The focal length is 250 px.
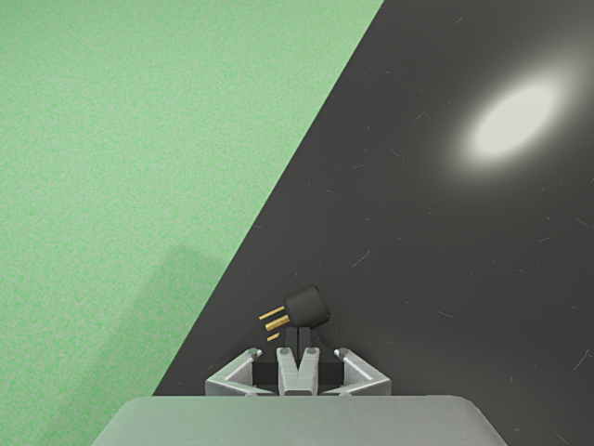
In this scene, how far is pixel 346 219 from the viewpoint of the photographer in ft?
0.653

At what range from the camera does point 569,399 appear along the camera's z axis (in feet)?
0.506

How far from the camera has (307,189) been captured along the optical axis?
0.210 meters

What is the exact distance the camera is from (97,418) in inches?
28.37

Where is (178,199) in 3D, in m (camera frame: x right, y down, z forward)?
(-0.454, -0.091, 0.969)

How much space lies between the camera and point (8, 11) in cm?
141.0

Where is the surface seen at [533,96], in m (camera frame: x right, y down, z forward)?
(0.226, -0.121, 0.242)

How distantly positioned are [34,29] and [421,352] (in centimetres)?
220.6

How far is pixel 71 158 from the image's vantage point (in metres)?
1.046

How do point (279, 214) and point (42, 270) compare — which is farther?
point (42, 270)

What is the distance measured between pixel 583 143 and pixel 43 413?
1.267 m

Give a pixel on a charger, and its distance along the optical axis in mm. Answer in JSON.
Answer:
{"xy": [301, 310], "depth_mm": 144}

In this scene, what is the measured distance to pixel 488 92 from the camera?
0.801 feet

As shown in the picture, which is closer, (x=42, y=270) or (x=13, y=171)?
(x=42, y=270)

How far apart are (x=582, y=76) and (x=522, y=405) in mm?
309

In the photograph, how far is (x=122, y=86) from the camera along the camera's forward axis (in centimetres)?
118.7

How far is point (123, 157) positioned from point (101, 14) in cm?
100.6
